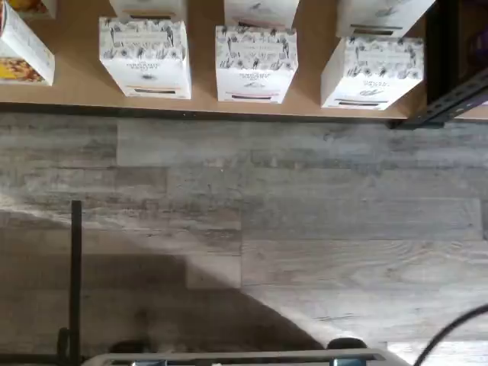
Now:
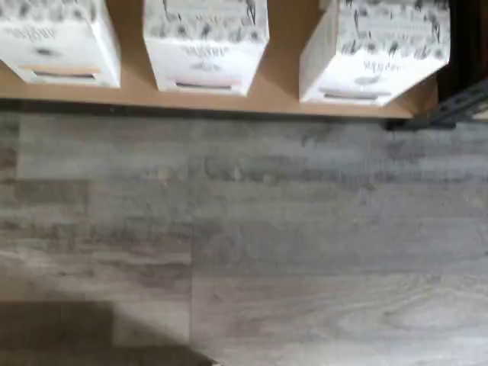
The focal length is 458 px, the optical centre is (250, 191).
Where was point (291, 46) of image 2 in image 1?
[315, 67]
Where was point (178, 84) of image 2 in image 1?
[233, 96]
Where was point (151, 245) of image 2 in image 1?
[211, 215]
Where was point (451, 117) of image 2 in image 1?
[437, 117]
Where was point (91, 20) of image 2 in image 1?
[182, 58]
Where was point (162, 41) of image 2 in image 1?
[227, 70]
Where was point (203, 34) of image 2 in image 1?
[254, 65]
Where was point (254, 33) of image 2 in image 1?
[287, 63]
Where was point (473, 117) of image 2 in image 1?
[454, 117]
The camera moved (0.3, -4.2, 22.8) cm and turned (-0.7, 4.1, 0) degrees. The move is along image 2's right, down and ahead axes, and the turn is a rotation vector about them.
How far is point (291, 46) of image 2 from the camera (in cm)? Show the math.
In image 1: (315, 67)
Lens distortion: small
Corrected for the turn = (315, 67) rotated by (0.7, -4.1, 0) degrees = (282, 62)
Shift in y = 62 − 46 = 16 px
Pixels from centre = 62 − 191 = -129 px
Depth = (focal length × move down − pixels from centre × move ahead) / shift = (458 × (-4.2) − (-129) × 22.8) / 16 = (-1923.6 − (-2941.2)) / 16 = 1017.6 / 16 = 63.6 cm
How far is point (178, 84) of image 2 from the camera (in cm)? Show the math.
In image 1: (233, 96)
Lens distortion: small
Corrected for the turn = (233, 96) rotated by (0.7, -4.1, 0) degrees = (200, 90)
Shift in x = 200 − 178 = 22 px
Pixels from centre = 200 − 250 = -50 px
Depth = (focal length × move right − pixels from centre × move ahead) / shift = (458 × 0.3 − (-50) × 22.8) / 22 = (137.4 − (-1140)) / 22 = 1277.4 / 22 = 58.1 cm
